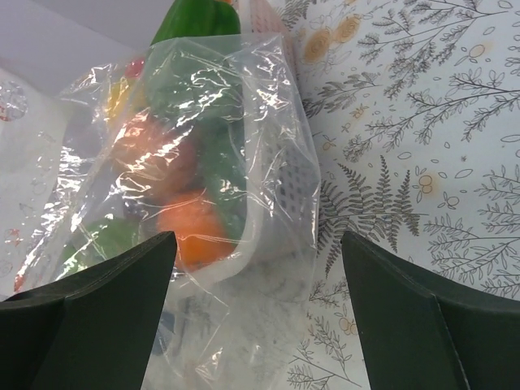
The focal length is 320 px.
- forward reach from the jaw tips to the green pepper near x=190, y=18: 6.2 inches
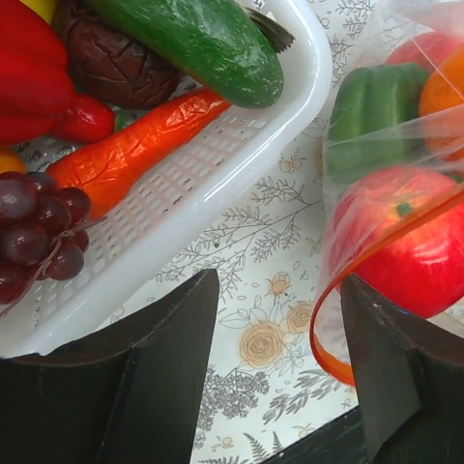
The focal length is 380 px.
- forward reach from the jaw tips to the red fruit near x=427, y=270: 0.5 inches
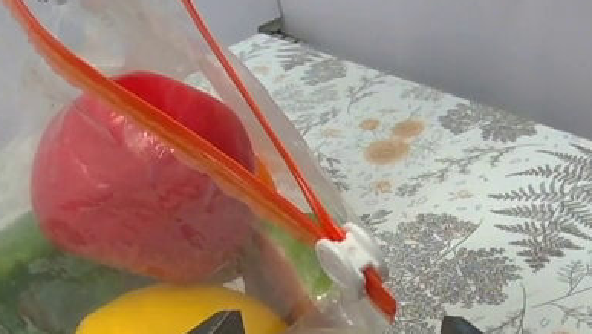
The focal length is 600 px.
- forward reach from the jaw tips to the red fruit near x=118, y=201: 2.4 inches
